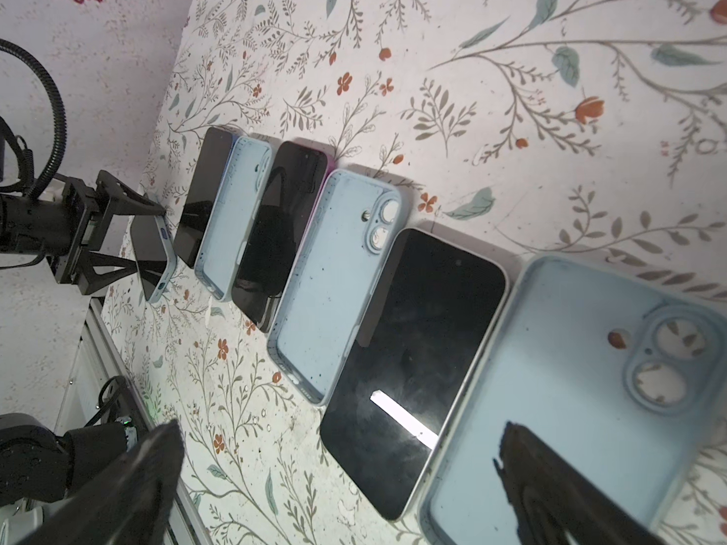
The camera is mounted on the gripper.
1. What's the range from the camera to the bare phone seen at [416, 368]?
19.0 centimeters
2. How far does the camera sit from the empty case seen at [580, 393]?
15.3 centimeters
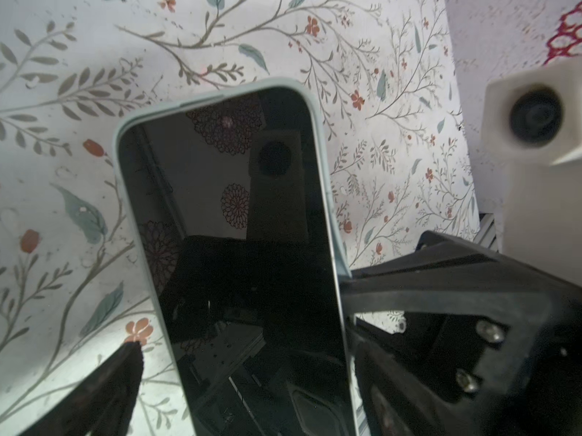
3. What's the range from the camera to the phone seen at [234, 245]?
9.5 centimeters
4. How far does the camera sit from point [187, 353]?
10.1 centimeters
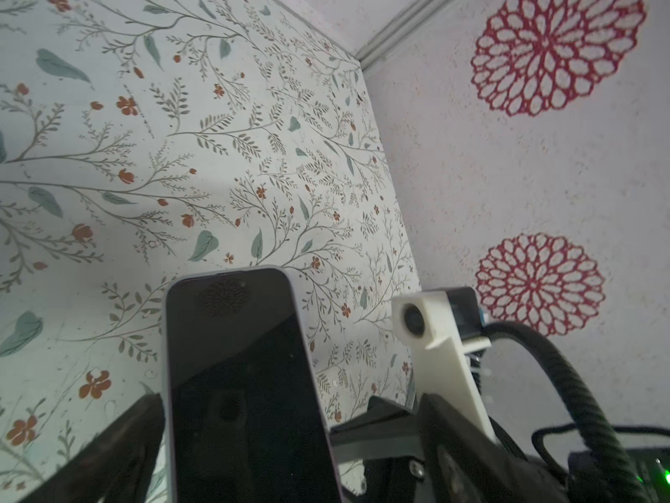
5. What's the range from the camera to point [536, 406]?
57.6 centimeters
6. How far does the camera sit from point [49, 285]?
14.9 centimeters
